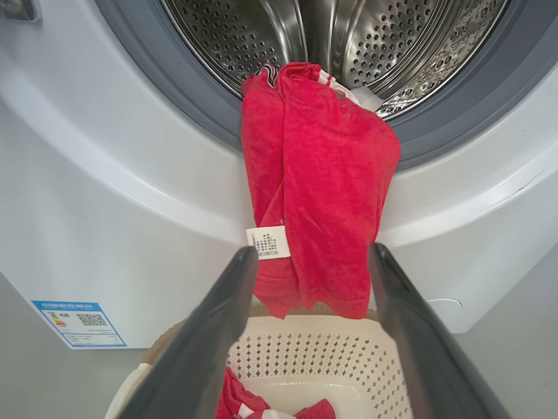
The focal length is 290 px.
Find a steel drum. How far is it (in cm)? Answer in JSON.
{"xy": [344, 35], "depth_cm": 48.0}
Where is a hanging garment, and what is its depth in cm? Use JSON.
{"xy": [315, 175], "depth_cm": 19.3}
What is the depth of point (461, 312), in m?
0.408
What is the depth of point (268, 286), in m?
0.224
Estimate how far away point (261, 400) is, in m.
0.278
